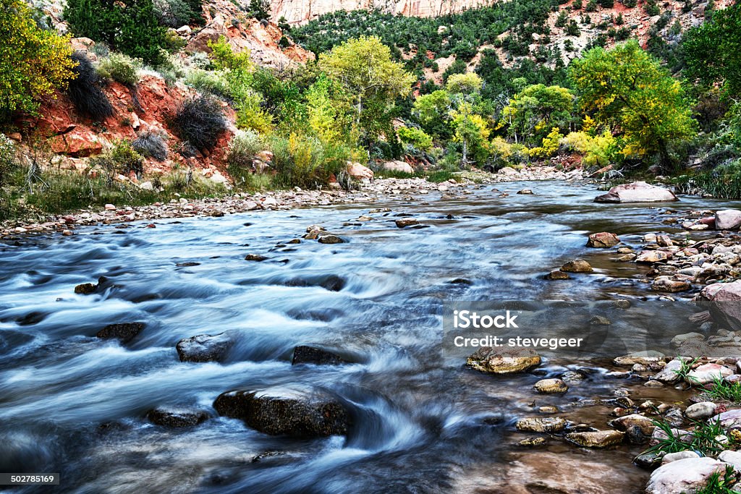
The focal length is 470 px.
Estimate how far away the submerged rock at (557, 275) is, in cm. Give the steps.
Edges: (544, 277), (569, 275)
Real span ≈ 32.3 cm
Apparent span = √((569 - 544)² + (277 - 275)²) = 25 px
Distance from the camera = focal length × real span / apparent span = 470 × 32.3 / 25 = 607.2 cm
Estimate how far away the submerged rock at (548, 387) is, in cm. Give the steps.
Edges: (533, 387), (567, 386)
Real span ≈ 22.6 cm
Apparent span = √((567 - 533)² + (387 - 386)²) = 34 px
Distance from the camera = focal length × real span / apparent span = 470 × 22.6 / 34 = 312.4 cm
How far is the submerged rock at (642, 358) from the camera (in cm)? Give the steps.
Edges: (613, 361), (665, 355)
Real span ≈ 38.1 cm
Apparent span = √((665 - 613)² + (361 - 355)²) = 52 px
Distance from the camera = focal length × real span / apparent span = 470 × 38.1 / 52 = 344.4 cm
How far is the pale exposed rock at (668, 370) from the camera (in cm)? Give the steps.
Edges: (661, 382), (682, 361)
Real span ≈ 19.1 cm
Apparent span = √((682 - 661)² + (382 - 361)²) = 30 px
Distance from the camera = focal length × real span / apparent span = 470 × 19.1 / 30 = 299.2 cm
